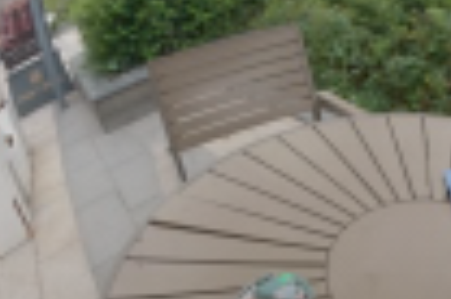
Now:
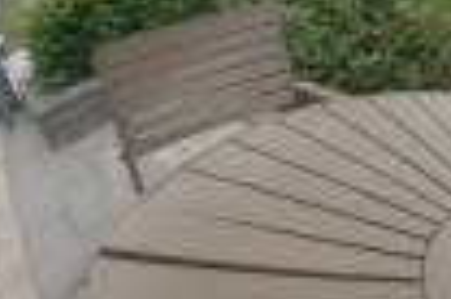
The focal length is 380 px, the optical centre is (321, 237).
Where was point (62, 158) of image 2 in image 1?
[115, 139]
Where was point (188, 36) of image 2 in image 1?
[225, 53]
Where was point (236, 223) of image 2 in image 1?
[232, 209]
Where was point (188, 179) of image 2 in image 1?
[209, 178]
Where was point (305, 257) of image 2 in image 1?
[266, 232]
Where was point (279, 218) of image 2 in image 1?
[258, 208]
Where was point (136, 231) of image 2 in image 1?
[172, 211]
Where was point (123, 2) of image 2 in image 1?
out of view
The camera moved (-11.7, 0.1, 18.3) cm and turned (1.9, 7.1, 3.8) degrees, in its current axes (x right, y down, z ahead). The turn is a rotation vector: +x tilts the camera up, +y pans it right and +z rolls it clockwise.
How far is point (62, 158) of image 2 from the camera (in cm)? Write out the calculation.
Match in image 1: (115, 139)
Lens distortion: too large to triangulate
Depth by eye: about 222.5 cm
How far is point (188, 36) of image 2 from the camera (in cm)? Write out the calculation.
Match in image 1: (225, 53)
Lens distortion: too large to triangulate
Depth by eye: about 79.4 cm
